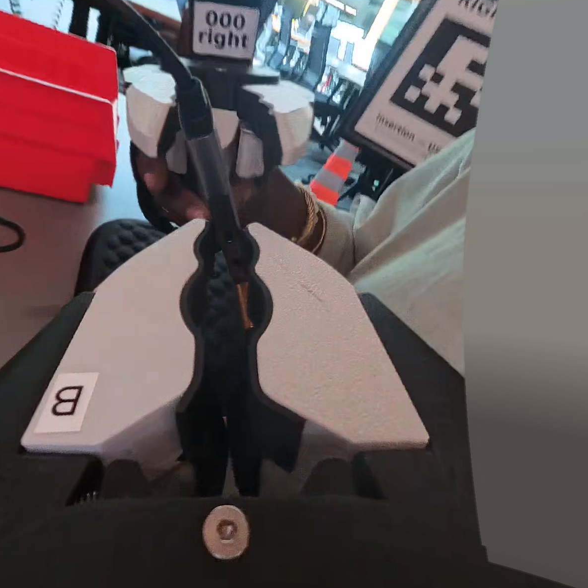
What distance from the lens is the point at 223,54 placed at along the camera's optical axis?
0.24 meters

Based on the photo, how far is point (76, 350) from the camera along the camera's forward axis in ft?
0.25

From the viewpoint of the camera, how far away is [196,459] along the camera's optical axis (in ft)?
0.70

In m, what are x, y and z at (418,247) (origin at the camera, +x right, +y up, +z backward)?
(0.088, 0.036, -0.312)

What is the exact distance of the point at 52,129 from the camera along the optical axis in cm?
27.6

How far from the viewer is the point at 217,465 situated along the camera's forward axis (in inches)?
8.59

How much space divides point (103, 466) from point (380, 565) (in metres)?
0.04

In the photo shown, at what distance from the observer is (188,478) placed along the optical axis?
0.20m

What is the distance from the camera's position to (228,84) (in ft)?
0.69

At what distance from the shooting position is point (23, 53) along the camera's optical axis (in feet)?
1.25

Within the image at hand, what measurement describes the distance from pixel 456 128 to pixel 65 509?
775 millimetres

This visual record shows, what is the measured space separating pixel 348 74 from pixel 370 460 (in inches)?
159.40

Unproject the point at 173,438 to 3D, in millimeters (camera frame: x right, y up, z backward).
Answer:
(-21, -25, -69)

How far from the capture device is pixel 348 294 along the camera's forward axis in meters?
0.10

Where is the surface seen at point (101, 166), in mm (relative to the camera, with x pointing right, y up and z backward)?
(-165, 110, -312)

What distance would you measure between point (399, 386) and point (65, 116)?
0.31 meters
